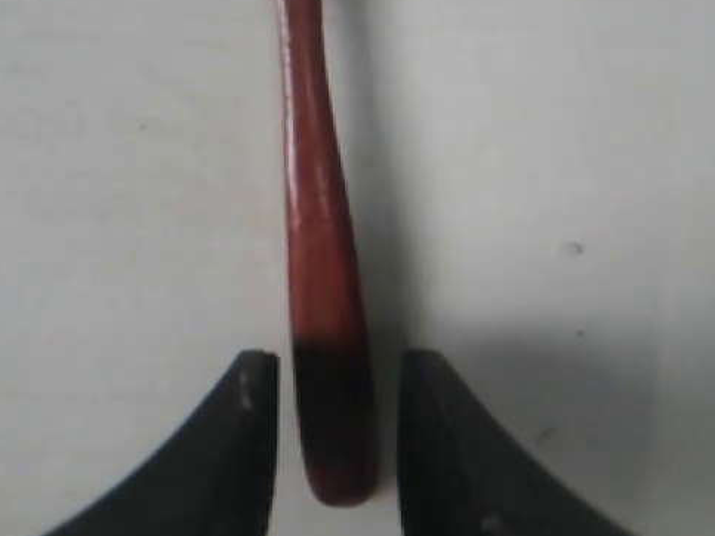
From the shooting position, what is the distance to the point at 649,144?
136mm

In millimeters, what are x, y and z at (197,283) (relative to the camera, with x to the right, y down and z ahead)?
(-29, 3, 133)

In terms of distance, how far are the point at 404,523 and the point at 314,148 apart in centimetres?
6.0

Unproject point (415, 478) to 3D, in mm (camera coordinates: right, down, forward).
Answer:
(8, 30, 107)

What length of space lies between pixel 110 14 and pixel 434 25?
5.6cm

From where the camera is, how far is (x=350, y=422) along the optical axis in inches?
5.11

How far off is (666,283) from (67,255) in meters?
0.112

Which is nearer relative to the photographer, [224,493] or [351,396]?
[224,493]

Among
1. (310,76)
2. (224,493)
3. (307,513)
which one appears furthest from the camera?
(307,513)

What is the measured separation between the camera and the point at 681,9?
0.431 ft

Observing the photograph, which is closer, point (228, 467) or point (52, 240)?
point (228, 467)

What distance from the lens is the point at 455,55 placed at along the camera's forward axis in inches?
5.07

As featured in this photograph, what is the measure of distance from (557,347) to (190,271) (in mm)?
71

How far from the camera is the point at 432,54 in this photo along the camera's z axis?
12.8 centimetres

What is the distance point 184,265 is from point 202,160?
19mm

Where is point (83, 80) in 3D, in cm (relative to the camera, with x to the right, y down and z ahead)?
(-4.7, -3.2, 12.3)

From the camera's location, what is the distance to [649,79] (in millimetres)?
134

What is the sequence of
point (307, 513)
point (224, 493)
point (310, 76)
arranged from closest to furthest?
point (224, 493) → point (310, 76) → point (307, 513)

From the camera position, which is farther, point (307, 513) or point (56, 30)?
point (307, 513)

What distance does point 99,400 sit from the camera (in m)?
0.136

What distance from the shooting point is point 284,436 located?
0.140m

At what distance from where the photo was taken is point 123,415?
0.137 metres
